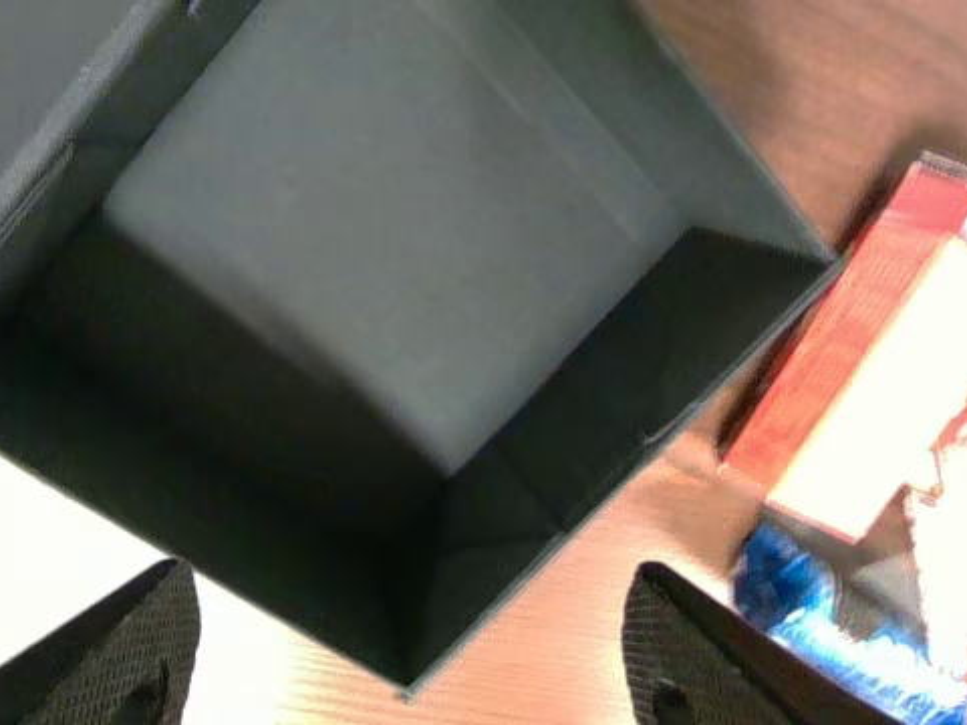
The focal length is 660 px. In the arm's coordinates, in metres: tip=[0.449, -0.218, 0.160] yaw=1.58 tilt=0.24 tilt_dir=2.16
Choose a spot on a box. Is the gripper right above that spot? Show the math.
Box: at (331, 264)
Spot straight below the gripper: (314, 312)
Offset right in the image ≈ 0.007 m
Offset up in the image ≈ 0.019 m
Image right, in the arm's axes = (cos(yaw), sin(yaw)) = (cos(1.58), sin(1.58)) = (-0.009, 1.000)
Image up, in the arm's axes = (-sin(yaw), cos(yaw)) = (-1.000, -0.009)
Move = offset right · image right + offset up · image up = 0.007 · (-0.009, 1.000) + 0.019 · (-1.000, -0.009) = (-0.019, 0.007) m
Target = tip + move = (0.449, -0.218) + (-0.019, 0.007) = (0.430, -0.211) m
Distance to move = √((-0.019)² + 0.007²) = 0.02025 m
Lined up (within 0.02 m)? 0.02025 ≥ 0.02, so no
